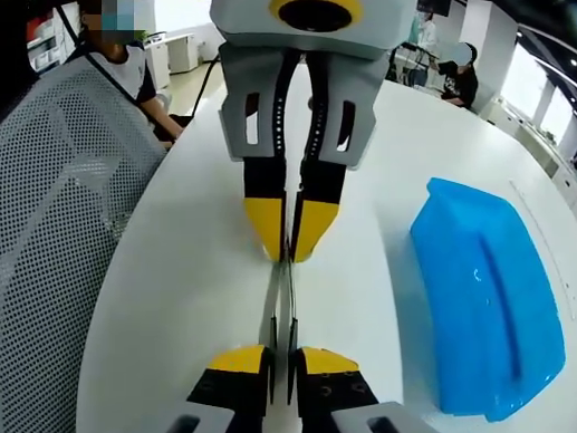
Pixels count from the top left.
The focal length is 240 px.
The distance between the camera and point (346, 373) comes out to 7.4cm.
The distance between the lens and point (183, 420) is 4.1cm.
Looking at point (140, 160) and point (233, 77), the one further back is point (140, 160).
The segment joining point (113, 246) and point (140, 160) has a length of 9.3cm.
